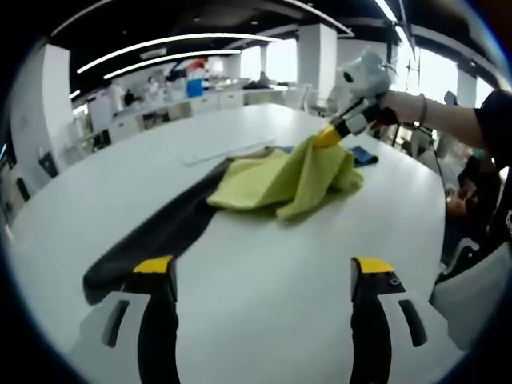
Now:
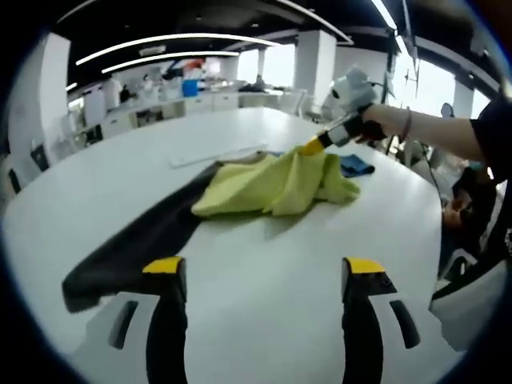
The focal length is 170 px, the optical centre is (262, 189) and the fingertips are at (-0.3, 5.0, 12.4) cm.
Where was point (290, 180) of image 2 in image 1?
[304, 172]
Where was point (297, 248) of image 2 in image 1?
[309, 241]
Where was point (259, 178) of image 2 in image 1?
[270, 171]
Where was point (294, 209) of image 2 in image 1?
[308, 202]
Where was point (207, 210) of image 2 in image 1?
[221, 204]
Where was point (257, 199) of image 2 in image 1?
[269, 192]
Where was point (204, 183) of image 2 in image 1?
[217, 178]
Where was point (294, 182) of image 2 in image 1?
[308, 174]
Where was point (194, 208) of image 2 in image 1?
[208, 201]
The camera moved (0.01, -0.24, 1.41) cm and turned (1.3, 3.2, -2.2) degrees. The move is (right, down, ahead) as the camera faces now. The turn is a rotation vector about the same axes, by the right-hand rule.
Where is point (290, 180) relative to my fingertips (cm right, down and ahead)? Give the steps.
In image 1: (304, 172)
Lens distortion: small
Corrected for the turn = (304, 172) rotated by (-1.3, -3.2, 2.2) degrees = (295, 177)
Parallax in x = 295 − 290 = 5 px, too small to triangulate
Depth by eye ≈ 27.1 cm
Right of the camera = (x − centre x) × depth / focal length = (290 − 262) × 27.1 / 170 = 4.5 cm
Down from the camera = (y − centre y) × depth / focal length = (180 − 189) × 27.1 / 170 = -1.4 cm
From the fingertips = (right, down, depth) − fingertips = (4.5, -1.4, 27.1) − (-0.3, 5.0, 12.4) = (4.8, -6.4, 14.7) cm
Would the fingertips close on that exact spot? no
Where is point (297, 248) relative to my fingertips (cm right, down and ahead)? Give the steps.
In image 1: (309, 241)
Lens distortion: small
Corrected for the turn = (309, 241) rotated by (-1.3, -3.2, 2.2) degrees = (297, 246)
Parallax in y = 246 − 248 = -2 px, too small to triangulate
Depth by eye ≈ 22.1 cm
Right of the camera ≈ 4.8 cm
Down from the camera ≈ 8.2 cm
From the fingertips = (right, down, depth) − fingertips = (4.8, 8.2, 22.1) − (-0.3, 5.0, 12.4) = (5.1, 3.2, 9.7) cm
Would the fingertips close on that exact spot? no
